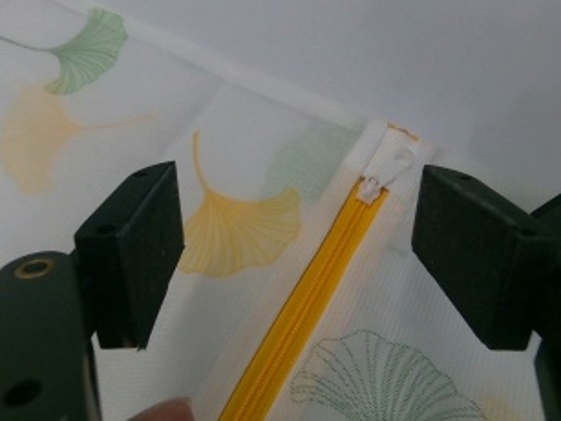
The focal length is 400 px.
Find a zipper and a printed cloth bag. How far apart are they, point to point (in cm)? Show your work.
Zipper: at (254, 396), depth ≈ 11.5 cm
Printed cloth bag: at (50, 96), depth ≈ 16.8 cm
Difference in the image plane ≈ 13.6 cm
Depth difference = 16.8 − 11.5 = 5.3 cm
Distance = √(difference in the image plane² + depth difference²) = √(13.6² + 5.3²) = 14.6 cm
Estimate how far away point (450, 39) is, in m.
0.20
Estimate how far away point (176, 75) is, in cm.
17.5
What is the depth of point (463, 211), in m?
0.09
